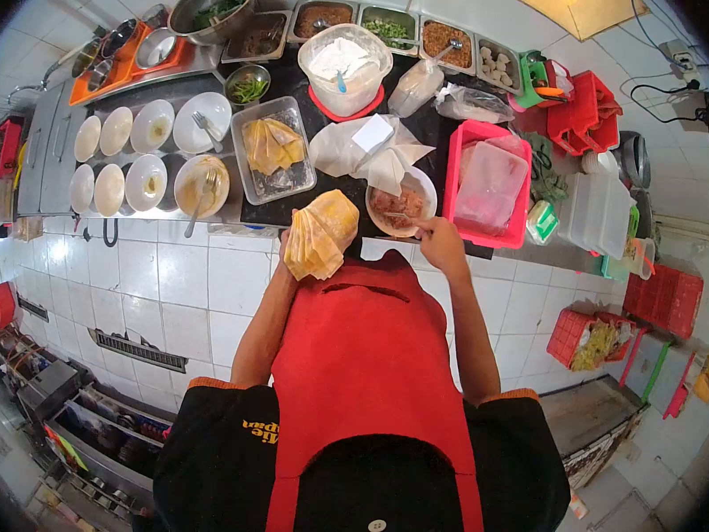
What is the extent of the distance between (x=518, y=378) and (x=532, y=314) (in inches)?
21.81

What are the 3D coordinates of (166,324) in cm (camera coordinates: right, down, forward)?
(-132.3, 40.6, 155.6)

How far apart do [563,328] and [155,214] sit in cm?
264.0

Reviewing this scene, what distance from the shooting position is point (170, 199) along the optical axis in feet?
1.998

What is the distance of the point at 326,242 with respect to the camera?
505 mm

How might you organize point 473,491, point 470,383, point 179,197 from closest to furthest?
point 473,491 → point 470,383 → point 179,197

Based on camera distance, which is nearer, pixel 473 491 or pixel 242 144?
pixel 473 491

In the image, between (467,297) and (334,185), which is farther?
(334,185)

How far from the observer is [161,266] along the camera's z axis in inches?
58.76

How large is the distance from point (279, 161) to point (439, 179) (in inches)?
15.99

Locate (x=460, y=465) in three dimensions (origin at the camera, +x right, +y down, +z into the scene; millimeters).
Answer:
(101, 186, 191)

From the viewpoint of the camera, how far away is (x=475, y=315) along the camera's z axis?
1.443 feet

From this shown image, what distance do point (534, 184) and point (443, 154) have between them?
0.328m

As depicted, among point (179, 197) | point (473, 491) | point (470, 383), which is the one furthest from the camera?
point (179, 197)

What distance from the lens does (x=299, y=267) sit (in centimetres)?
53.7

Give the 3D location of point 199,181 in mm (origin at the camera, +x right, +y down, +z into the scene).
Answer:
(-394, -218, 589)

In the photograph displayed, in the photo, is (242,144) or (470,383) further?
(242,144)

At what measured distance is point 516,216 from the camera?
63.8 centimetres

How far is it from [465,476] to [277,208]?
2.085 ft

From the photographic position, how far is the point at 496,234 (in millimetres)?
706

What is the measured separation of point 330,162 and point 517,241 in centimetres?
51.4

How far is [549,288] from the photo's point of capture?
179.1cm

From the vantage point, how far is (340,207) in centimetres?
52.7
